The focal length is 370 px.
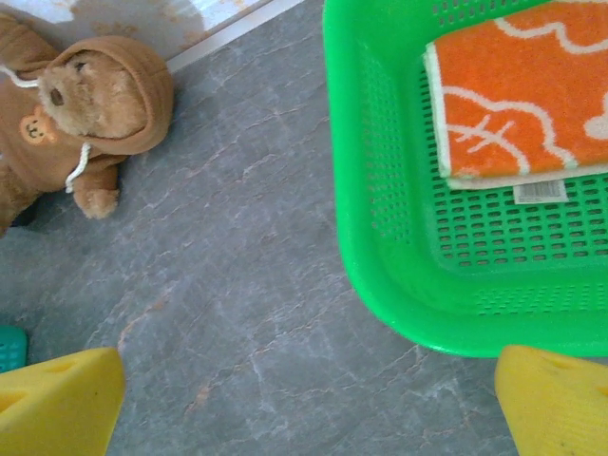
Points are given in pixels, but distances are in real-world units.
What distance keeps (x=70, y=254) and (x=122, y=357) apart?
0.146 metres

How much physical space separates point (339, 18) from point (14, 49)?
0.336 m

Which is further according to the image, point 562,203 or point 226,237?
point 226,237

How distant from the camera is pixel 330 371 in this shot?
0.292m

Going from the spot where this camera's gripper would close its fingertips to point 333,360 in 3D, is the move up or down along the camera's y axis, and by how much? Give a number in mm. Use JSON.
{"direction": "down", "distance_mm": 72}

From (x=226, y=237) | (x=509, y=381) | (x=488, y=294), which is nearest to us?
(x=509, y=381)

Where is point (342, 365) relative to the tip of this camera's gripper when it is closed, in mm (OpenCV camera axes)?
(27, 75, 196)

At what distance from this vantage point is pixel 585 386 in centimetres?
7.0

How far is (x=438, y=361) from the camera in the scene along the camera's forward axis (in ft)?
0.865

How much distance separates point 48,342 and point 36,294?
63 mm

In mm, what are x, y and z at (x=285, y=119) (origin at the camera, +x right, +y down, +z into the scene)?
(-21, -100, 351)

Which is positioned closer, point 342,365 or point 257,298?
point 342,365

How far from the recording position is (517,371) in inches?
3.34

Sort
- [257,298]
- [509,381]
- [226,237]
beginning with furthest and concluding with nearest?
[226,237] > [257,298] > [509,381]

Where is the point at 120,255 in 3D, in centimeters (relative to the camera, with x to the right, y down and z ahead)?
(-20.4, 3.3, 40.2)

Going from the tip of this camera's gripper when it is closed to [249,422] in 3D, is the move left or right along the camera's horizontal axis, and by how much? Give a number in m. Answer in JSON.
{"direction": "left", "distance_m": 0.050}

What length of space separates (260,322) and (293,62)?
24.7 centimetres

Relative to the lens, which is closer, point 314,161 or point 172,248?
point 314,161

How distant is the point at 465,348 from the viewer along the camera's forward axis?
17.2 centimetres

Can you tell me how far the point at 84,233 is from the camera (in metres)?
0.431

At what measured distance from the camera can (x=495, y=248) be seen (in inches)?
10.12

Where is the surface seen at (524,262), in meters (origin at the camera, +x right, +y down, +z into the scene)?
(0.147, 0.026, 0.249)

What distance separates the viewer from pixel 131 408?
1.183ft

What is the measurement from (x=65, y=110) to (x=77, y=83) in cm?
2.7

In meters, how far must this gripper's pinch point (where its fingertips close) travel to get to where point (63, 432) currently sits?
0.053

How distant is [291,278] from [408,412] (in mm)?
136

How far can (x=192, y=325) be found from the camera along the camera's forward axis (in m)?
0.350
